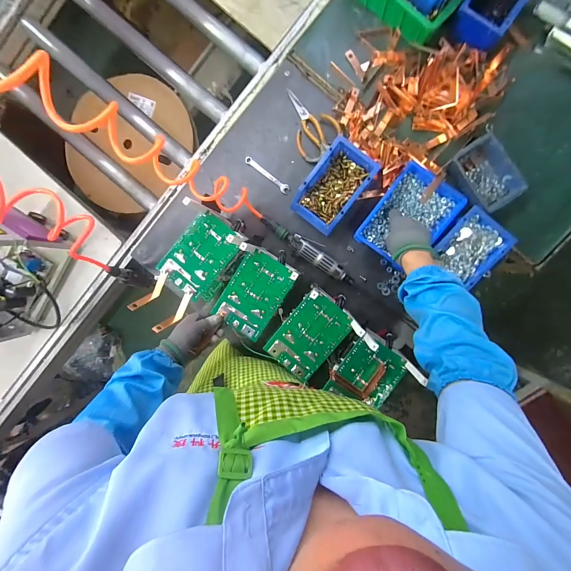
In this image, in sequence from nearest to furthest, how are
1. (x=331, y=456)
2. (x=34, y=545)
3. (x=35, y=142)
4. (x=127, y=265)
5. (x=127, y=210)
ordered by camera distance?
1. (x=34, y=545)
2. (x=331, y=456)
3. (x=127, y=265)
4. (x=127, y=210)
5. (x=35, y=142)

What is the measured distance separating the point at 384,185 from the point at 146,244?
0.61 meters

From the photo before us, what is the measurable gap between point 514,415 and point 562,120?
2.182ft

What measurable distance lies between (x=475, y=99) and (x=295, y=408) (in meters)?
0.71

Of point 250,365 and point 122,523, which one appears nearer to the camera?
point 122,523

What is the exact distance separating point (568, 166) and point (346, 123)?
486 mm

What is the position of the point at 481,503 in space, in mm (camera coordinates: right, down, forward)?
(156, 174, 222)

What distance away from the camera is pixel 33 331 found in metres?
0.77

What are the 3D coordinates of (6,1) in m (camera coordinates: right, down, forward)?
(-0.697, -0.709, 0.696)

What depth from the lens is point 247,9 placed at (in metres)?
0.67

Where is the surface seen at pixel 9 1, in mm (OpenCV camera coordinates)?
(-693, -713, 699)

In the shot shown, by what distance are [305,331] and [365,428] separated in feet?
0.98

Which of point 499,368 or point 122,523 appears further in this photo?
point 499,368

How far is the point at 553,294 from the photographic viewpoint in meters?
1.22

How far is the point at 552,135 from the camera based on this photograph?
0.61m

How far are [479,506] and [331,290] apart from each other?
1.621 ft

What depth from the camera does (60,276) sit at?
0.75m

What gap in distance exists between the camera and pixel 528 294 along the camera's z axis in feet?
4.16

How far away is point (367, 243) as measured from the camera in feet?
2.06

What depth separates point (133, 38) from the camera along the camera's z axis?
74.6cm

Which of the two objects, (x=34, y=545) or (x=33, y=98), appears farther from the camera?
(x=33, y=98)

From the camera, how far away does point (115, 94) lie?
0.74 m

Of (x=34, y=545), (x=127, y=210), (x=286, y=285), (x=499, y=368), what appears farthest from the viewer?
(x=127, y=210)
